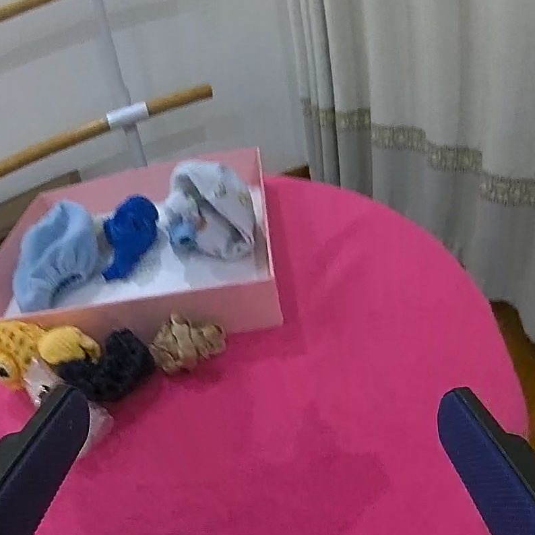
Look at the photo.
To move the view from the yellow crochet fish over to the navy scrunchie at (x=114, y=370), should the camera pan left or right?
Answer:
Right
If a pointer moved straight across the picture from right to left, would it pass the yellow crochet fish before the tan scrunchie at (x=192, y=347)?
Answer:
No
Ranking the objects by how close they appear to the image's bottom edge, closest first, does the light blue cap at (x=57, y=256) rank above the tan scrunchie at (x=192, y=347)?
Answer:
No
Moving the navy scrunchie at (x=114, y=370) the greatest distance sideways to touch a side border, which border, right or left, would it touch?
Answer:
Right
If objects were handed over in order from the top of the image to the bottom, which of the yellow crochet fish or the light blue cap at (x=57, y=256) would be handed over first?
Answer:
The light blue cap
